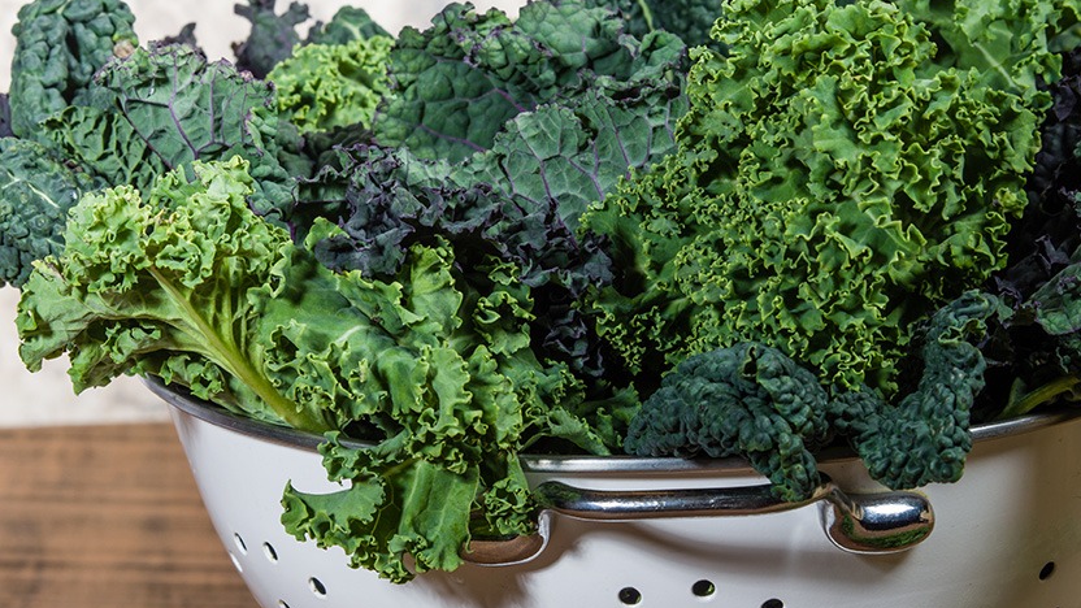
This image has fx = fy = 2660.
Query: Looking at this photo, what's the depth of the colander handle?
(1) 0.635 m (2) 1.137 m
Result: (1)
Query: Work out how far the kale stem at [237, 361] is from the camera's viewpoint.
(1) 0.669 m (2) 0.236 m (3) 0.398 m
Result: (1)
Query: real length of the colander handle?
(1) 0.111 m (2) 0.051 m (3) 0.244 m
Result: (1)
